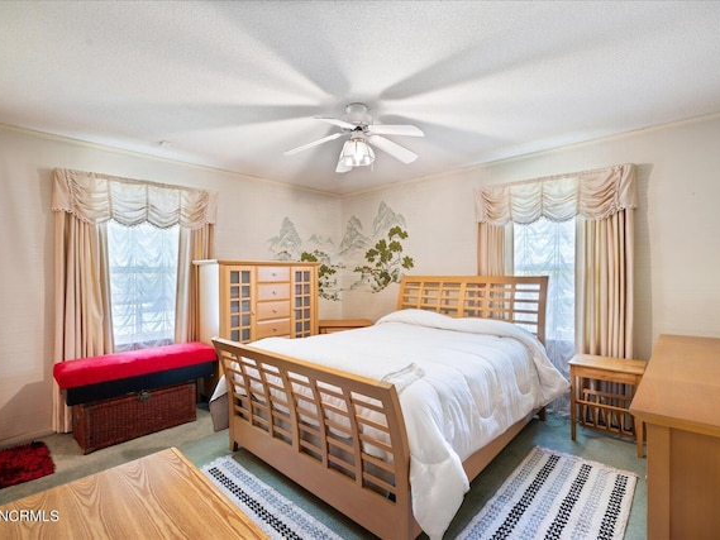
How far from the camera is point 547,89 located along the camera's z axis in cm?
234

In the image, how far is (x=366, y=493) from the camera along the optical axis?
181 cm

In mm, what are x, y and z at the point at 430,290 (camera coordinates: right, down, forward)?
(821, 238, 4285)

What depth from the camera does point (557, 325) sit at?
3.58 metres

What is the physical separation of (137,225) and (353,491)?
3.08 metres

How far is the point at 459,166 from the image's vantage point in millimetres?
4114

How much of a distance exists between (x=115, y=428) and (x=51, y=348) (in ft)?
3.01

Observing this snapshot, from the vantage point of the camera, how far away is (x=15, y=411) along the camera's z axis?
9.47 feet

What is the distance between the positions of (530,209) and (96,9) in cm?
353

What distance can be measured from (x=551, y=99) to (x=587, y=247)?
1499 mm

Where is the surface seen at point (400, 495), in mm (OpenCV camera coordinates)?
(181, 1017, 1655)

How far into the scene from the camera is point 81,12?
158 cm

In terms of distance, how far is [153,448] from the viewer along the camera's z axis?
283 centimetres

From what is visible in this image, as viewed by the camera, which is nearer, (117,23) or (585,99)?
(117,23)

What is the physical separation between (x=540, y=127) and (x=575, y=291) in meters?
1.53

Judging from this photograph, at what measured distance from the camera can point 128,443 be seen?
2905 millimetres

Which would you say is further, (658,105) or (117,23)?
(658,105)

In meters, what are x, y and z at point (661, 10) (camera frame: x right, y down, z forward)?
(1.33, -1.14, 1.65)

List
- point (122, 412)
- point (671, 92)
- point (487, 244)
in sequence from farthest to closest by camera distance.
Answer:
point (487, 244)
point (122, 412)
point (671, 92)

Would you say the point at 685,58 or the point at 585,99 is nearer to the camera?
the point at 685,58

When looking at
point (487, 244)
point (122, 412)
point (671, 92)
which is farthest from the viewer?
point (487, 244)

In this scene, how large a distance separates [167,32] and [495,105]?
2.05 metres

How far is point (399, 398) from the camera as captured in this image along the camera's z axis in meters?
1.72
